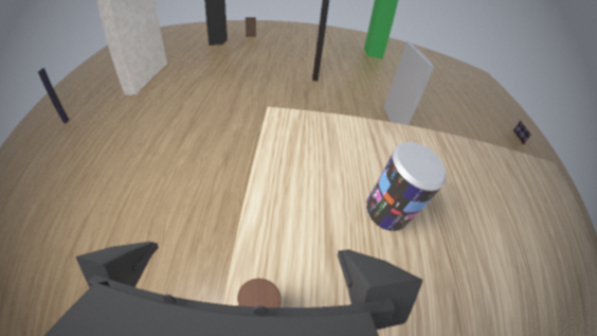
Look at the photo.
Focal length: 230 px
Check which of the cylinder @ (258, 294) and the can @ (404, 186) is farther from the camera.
the can
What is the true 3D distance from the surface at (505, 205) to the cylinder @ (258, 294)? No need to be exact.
51 cm
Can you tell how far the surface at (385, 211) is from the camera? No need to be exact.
27 cm
